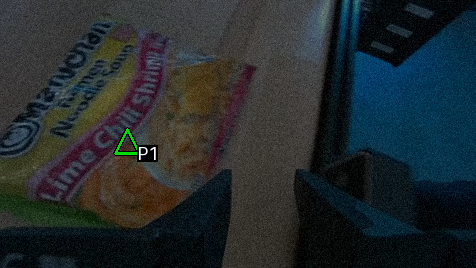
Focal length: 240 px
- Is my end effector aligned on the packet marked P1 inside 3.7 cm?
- no
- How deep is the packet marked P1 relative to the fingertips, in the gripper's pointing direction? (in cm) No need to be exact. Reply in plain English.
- About 2 cm.
